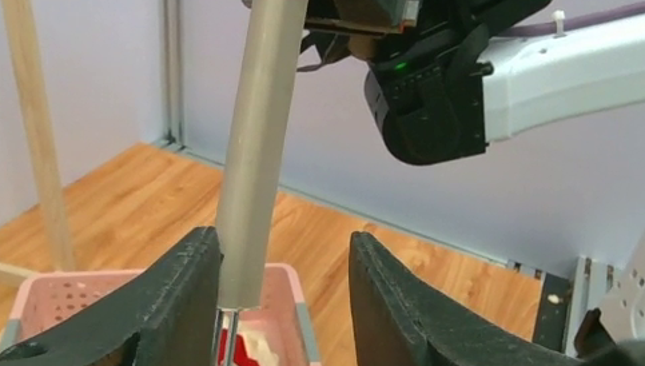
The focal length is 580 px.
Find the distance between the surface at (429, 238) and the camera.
Roughly 95.0 cm from the viewpoint.

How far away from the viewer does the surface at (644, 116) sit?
Depth: 75.7 cm.

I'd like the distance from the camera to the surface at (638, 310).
The surface at (638, 310) sits about 49.2 cm away.

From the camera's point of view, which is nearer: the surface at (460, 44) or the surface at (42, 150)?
Closer: the surface at (460, 44)

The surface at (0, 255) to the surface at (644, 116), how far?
Around 85.6 cm, point to point.

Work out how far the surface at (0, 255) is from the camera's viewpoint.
The surface at (0, 255) sits about 73.7 cm away.

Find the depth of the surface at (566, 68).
Looks like 35.4 cm.

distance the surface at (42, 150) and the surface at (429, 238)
I'd say 60.7 cm.

